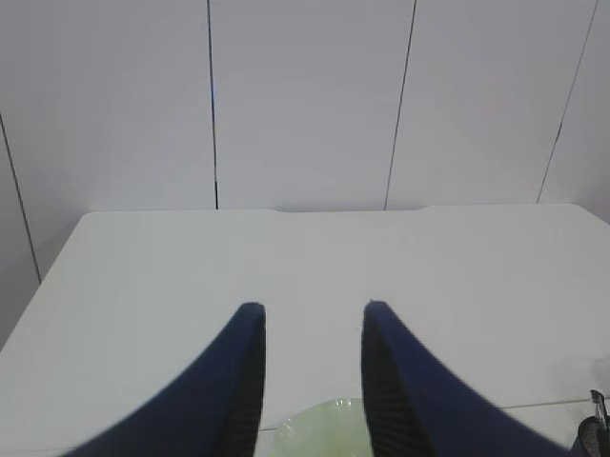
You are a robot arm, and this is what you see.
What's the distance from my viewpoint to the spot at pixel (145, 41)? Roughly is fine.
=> Around 32 in
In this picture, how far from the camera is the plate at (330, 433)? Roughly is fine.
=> Around 20 in
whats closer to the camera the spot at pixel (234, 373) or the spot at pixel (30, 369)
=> The spot at pixel (234, 373)
